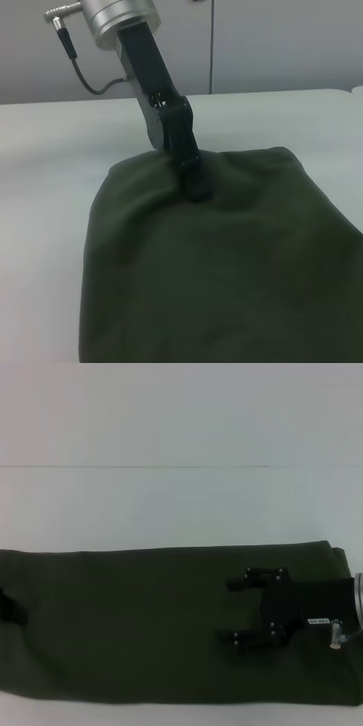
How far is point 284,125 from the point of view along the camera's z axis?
26.06 inches

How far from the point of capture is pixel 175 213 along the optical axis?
44.4cm

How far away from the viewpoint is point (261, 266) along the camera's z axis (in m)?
0.375

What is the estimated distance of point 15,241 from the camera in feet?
1.413

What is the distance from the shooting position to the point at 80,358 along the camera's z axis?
1.012 feet

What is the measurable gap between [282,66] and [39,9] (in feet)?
1.237

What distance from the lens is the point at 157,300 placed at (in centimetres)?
34.6

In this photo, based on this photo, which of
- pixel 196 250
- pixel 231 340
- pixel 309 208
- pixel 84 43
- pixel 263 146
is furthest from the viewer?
pixel 84 43

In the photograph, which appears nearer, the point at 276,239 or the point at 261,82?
the point at 276,239

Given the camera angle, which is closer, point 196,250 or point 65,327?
point 65,327

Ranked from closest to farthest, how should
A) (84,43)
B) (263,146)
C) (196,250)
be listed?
(196,250)
(263,146)
(84,43)

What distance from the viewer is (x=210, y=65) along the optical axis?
807mm

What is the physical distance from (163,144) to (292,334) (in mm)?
236

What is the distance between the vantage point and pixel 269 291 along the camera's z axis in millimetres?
349

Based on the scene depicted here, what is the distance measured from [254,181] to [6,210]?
0.234 metres

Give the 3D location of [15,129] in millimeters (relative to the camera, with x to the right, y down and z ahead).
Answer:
(-206, -65, 651)

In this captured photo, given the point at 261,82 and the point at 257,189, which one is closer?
the point at 257,189

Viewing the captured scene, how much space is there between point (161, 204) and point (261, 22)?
450 mm

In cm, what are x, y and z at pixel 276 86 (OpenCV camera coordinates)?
(15.8, -15.8, 83.4)

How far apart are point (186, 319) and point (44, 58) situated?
55.8 centimetres

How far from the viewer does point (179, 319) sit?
0.327 meters

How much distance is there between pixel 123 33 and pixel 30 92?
365 millimetres

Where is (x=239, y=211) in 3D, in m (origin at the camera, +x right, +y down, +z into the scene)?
(0.051, 0.027, 0.448)
